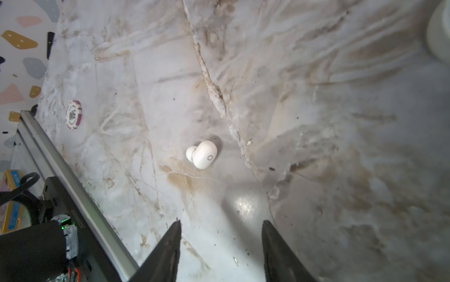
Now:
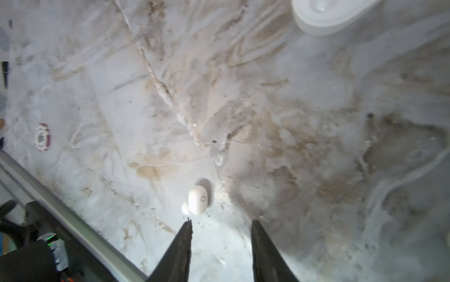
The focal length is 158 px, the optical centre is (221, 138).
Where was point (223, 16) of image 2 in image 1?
[312, 21]
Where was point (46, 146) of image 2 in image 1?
[76, 125]
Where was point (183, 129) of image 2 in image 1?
[233, 144]
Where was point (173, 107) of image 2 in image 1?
[225, 116]
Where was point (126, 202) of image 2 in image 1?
[150, 206]
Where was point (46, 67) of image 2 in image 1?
[89, 45]
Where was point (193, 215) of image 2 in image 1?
[229, 248]
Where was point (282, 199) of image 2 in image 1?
[356, 267]
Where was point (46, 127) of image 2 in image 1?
[79, 106]
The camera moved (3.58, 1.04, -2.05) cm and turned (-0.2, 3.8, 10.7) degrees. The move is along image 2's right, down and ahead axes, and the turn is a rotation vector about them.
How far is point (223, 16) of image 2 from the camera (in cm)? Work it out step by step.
In image 1: (312, 21)
Lens distortion: small, but non-square pixels can throw off triangulation
Depth ~ 12.4 cm
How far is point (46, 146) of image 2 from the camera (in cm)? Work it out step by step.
In image 1: (76, 125)
Lens distortion: small
With the camera's turn undone = (76, 125) rotated by (0.2, -3.8, -10.7) degrees = (56, 154)
Disparity in x = 56 - 46 = 10 px
Pixels from centre = 56 - 221 = -165 px
Depth = (focal length * move right - pixels from centre * move ahead) / disparity = (158 * 3.58 - (-165) * (-2.05)) / 10 = (565.64 - 338.25) / 10 = 227.39 / 10 = 22.7 cm
